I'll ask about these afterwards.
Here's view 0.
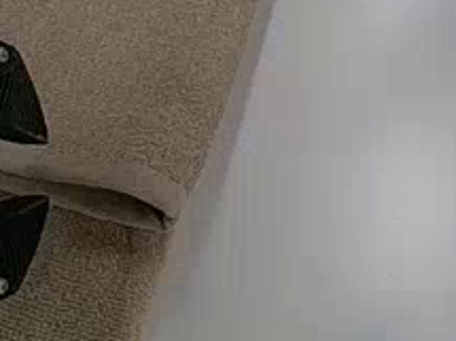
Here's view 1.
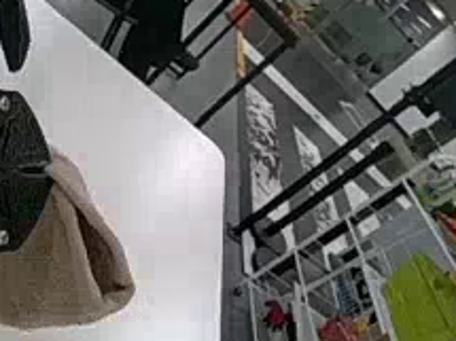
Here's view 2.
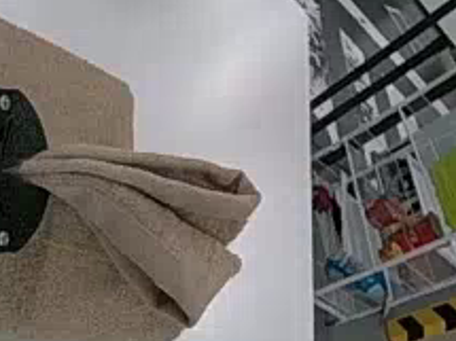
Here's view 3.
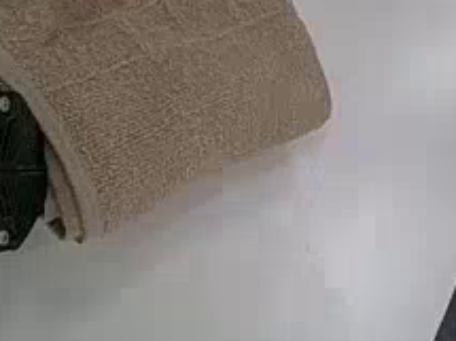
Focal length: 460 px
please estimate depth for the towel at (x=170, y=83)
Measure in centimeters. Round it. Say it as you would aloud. twenty-six centimetres
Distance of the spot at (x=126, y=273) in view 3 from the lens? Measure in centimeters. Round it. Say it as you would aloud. twenty-four centimetres
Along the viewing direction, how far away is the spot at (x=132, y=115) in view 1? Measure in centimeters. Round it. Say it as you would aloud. eighty centimetres
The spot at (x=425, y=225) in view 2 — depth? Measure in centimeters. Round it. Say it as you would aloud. one hundred seventy-two centimetres
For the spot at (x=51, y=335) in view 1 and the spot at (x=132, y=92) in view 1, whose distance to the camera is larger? the spot at (x=132, y=92) in view 1
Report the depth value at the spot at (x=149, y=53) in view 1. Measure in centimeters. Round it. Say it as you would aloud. two hundred twenty-four centimetres
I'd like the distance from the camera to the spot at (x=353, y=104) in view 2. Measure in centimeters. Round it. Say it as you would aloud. two hundred sixty-nine centimetres
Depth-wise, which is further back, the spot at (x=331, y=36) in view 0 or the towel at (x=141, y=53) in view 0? the spot at (x=331, y=36) in view 0
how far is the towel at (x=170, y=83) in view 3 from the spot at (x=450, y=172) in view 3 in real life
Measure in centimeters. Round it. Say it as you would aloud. twenty-eight centimetres
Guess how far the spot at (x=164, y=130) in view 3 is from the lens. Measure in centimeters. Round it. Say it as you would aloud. twenty-five centimetres
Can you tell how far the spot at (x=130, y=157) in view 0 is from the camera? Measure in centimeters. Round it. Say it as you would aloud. twenty-five centimetres
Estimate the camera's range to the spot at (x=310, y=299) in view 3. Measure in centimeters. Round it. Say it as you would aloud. thirty centimetres
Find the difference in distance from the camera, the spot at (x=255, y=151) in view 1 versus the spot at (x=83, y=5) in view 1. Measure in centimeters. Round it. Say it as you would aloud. fifty-eight centimetres
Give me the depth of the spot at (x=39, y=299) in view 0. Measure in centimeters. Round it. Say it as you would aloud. twenty-one centimetres
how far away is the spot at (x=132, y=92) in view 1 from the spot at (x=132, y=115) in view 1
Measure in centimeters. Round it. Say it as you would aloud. eight centimetres
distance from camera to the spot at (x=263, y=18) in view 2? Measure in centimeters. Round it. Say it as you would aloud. eighty-seven centimetres
